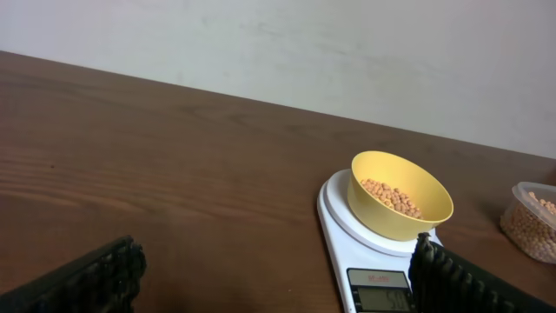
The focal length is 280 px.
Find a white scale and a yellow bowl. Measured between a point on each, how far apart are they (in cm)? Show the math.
White scale: at (371, 257), depth ~ 29.4 cm
Yellow bowl: at (377, 165), depth ~ 36.9 cm
Difference in the image plane ~ 9.9 cm
Depth difference = 36.9 - 29.4 = 7.5 cm
Total distance = sqrt(difference in the image plane**2 + depth difference**2) = sqrt(9.9**2 + 7.5**2) = 12.4 cm
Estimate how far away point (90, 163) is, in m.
0.329
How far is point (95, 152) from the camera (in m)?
0.346
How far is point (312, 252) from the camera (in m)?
0.309
